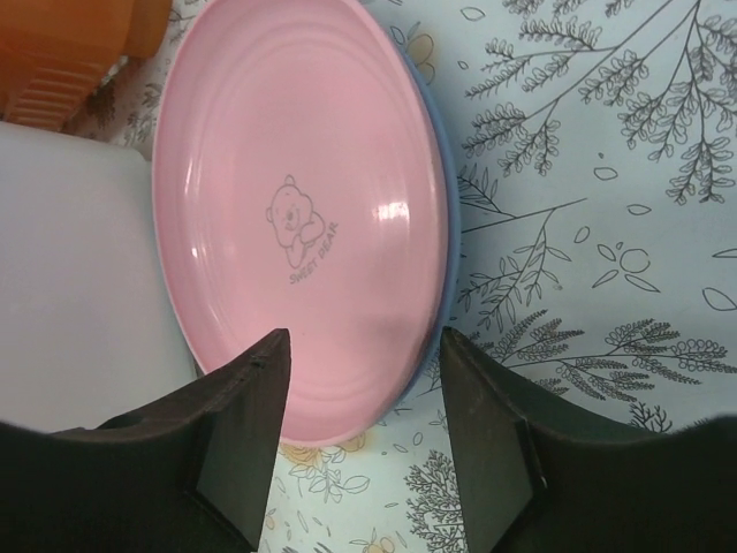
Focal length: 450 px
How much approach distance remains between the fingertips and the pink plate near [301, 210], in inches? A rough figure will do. I'd say 3 inches.
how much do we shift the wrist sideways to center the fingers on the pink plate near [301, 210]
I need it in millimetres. Best guess: 30 millimetres to the left.
